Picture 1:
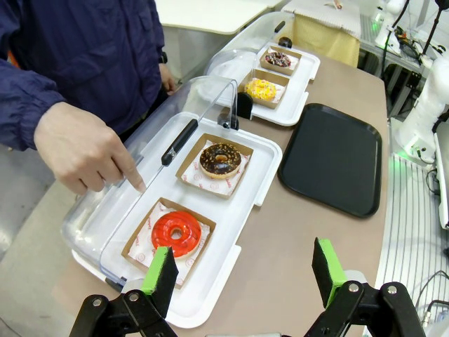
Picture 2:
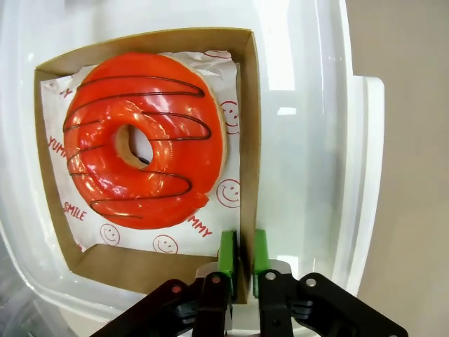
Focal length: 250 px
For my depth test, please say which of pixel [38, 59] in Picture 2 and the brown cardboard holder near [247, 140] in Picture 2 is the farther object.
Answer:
pixel [38, 59] in Picture 2
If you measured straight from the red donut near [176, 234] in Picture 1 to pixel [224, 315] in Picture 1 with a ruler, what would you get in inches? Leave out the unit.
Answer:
7
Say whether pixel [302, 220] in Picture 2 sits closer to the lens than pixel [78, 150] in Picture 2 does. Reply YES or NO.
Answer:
NO
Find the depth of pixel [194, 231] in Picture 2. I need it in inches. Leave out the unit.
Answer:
6
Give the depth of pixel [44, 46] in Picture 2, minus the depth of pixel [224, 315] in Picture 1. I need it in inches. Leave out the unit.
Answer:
-10
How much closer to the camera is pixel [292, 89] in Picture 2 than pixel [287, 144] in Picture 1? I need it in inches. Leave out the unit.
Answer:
21
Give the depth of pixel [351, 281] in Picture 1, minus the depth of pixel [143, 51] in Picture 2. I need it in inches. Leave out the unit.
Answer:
-1
